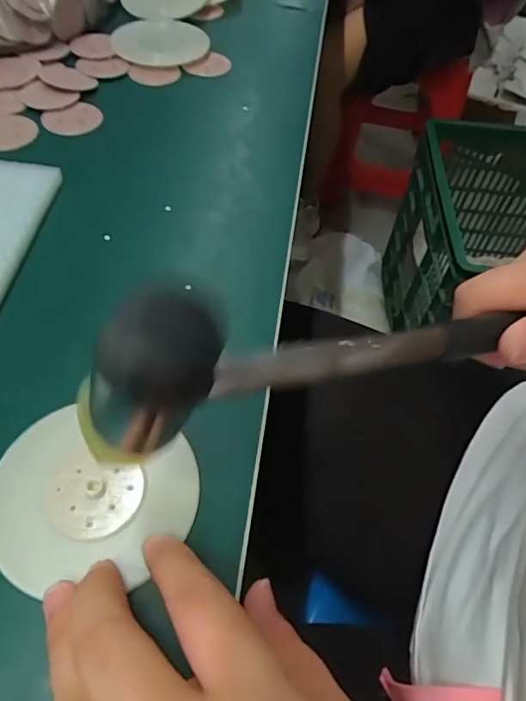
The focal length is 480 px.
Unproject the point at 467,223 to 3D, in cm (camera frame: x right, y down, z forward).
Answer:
(51.1, -31.6, 120.7)

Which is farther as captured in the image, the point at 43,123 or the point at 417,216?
the point at 417,216

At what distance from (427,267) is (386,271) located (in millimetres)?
349

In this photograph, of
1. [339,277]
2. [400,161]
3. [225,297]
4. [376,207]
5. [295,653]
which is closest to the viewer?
[295,653]

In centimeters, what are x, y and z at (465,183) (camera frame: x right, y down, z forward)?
(46.7, -38.6, 111.8)

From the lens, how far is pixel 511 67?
1498 millimetres

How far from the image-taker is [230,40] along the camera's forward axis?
46.8 cm

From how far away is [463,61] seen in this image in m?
1.073

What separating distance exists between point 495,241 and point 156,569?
1305mm

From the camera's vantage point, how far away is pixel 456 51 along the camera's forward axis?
1.038 meters

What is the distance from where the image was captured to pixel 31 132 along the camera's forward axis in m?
0.354

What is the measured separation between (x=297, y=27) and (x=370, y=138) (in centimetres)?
114.9

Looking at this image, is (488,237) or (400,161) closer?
(488,237)

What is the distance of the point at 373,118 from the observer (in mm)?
1494

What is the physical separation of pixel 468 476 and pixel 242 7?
1.714 feet

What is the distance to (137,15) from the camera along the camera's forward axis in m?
0.478

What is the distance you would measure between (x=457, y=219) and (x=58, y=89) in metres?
1.032

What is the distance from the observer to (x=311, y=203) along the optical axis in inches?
49.97

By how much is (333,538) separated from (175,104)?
0.387 m

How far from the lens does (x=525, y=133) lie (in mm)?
1020

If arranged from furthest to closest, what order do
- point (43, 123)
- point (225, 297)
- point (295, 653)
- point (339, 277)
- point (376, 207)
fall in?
point (376, 207) → point (339, 277) → point (43, 123) → point (225, 297) → point (295, 653)

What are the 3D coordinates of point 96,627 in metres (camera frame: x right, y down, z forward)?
(-0.048, 0.081, 0.141)

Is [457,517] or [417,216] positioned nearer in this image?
[457,517]
